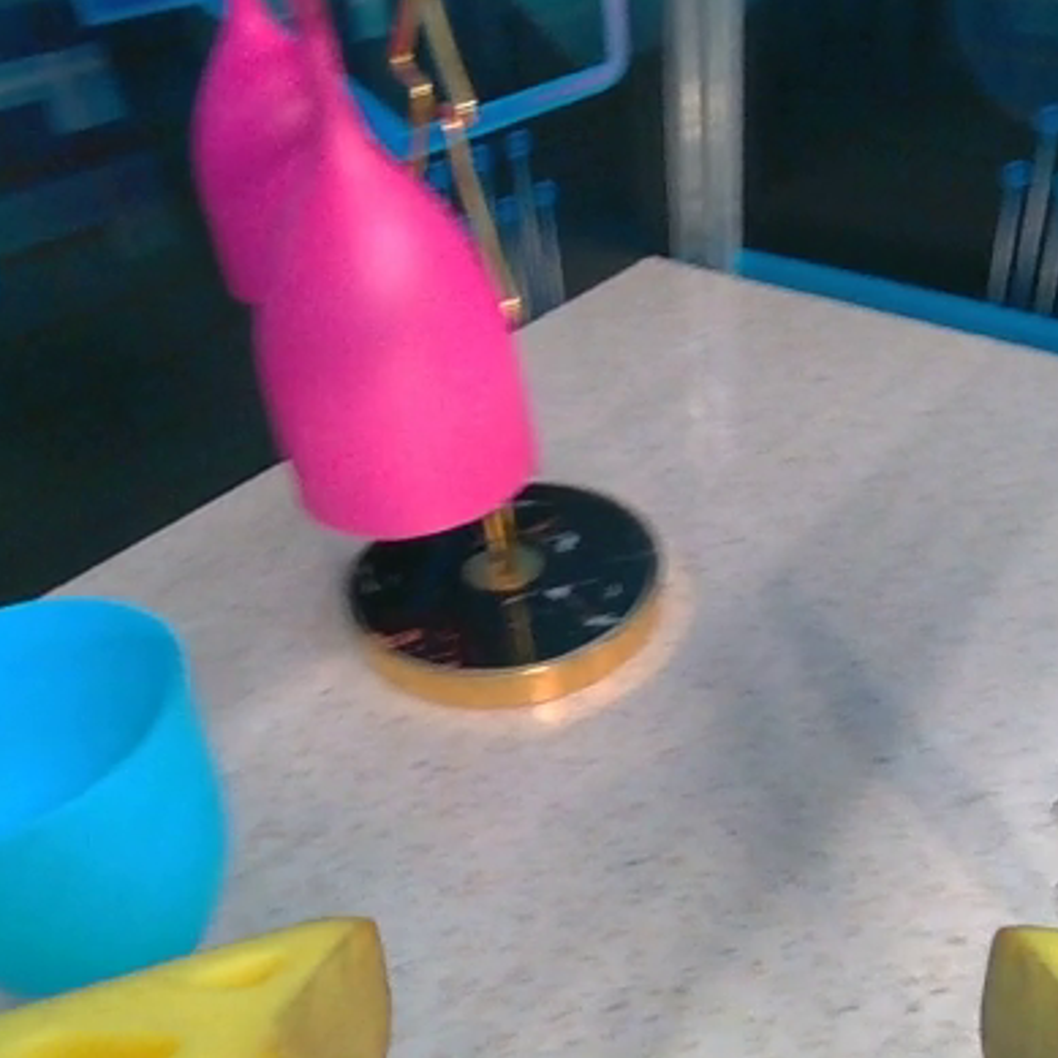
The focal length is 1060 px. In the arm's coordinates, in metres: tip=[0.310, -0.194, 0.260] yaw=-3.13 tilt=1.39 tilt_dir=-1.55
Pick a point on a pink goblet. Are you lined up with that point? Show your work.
Pink goblet: pixel (354, 300)
Spot straight below the gripper: below the picture
Gap right in the picture ≈ -0.096 m
Gap up in the picture ≈ 0.231 m
Picture right, in the arm's axes = (cos(yaw), sin(yaw)) = (cos(-3.13), sin(-3.13)) = (-1.000, -0.012)
Picture up, in the arm's axes = (-sin(yaw), cos(yaw)) = (0.012, -1.000)
Move = gap right * picture right + gap up * picture up = -0.096 * (-1.000, -0.012) + 0.231 * (0.012, -1.000) = (0.099, -0.230) m
New position = tip + move = (0.310, -0.194) + (0.099, -0.230) = (0.409, -0.424) m
Distance to move = sqrt(0.099^2 + (-0.230)^2) = 0.250 m
Lined up (within 0.02 m)? 0.250 >= 0.02, so no
